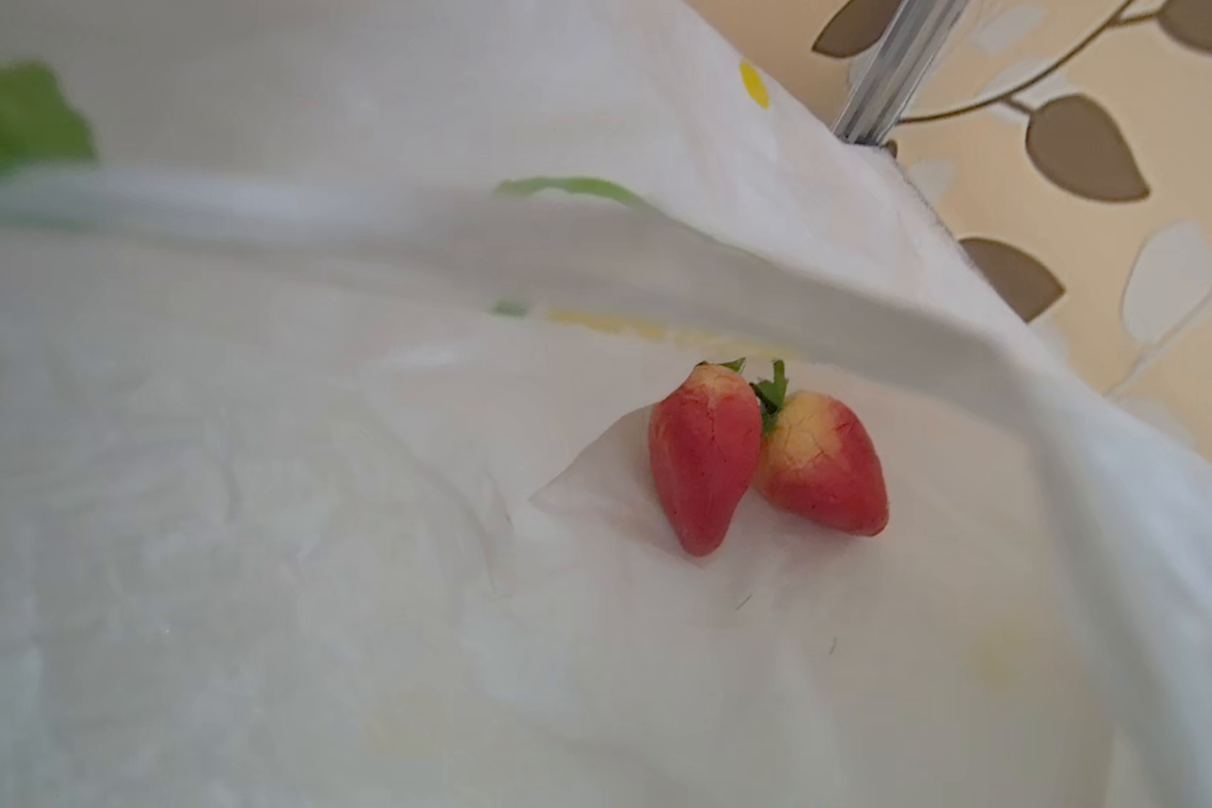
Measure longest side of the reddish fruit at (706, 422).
Taking its longest dimension, the reddish fruit at (706, 422) measures about 74 mm.
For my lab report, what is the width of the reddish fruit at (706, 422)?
The span of the reddish fruit at (706, 422) from edge to edge is 45 mm.
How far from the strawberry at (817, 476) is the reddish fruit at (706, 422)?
The 3D distance between the reddish fruit at (706, 422) and the strawberry at (817, 476) comes to 58 mm.
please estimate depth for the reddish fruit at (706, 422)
The reddish fruit at (706, 422) has a depth from the camera of 271 mm.
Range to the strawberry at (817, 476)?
The strawberry at (817, 476) appears at a camera distance of 292 mm.
